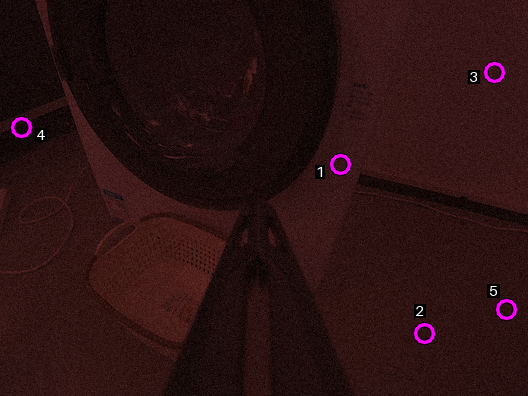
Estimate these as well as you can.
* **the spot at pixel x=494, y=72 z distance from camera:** 70.1 centimetres
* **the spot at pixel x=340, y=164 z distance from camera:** 41.3 centimetres
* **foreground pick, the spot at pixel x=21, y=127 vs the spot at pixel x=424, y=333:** the spot at pixel x=424, y=333
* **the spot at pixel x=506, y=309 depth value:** 65.9 centimetres
